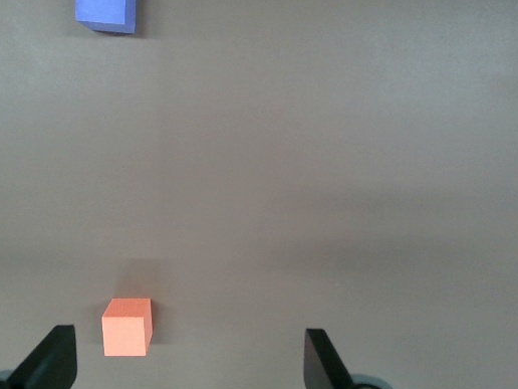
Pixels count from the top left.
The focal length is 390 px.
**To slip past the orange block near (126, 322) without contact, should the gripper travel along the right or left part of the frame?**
right

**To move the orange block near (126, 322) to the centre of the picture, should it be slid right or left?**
right

